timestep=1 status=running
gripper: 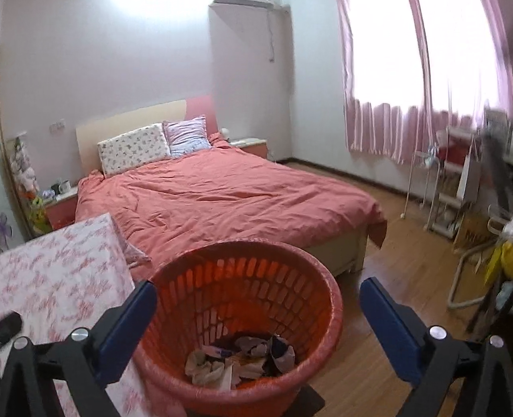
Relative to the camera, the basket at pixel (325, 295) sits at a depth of 0.29 m.
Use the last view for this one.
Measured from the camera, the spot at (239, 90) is 2.69 m away.
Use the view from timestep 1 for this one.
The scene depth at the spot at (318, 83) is 2.60 m.
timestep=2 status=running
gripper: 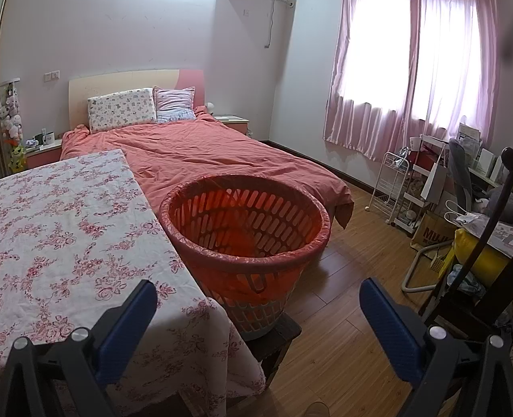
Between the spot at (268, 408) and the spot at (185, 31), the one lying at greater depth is the spot at (185, 31).
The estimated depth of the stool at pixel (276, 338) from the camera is 0.48 m.
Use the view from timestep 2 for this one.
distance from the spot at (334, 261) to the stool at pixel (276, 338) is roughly 1.04 m
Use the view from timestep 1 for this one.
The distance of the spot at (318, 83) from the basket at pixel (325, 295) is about 2.88 m.
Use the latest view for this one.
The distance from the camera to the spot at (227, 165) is 1.29 m.
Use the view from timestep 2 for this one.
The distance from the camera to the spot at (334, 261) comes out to 1.42 m.
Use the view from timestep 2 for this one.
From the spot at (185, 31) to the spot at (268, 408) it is 3.13 m.
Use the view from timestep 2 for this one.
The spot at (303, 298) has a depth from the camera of 1.15 m.
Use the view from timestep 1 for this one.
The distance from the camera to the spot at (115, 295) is 0.29 m.
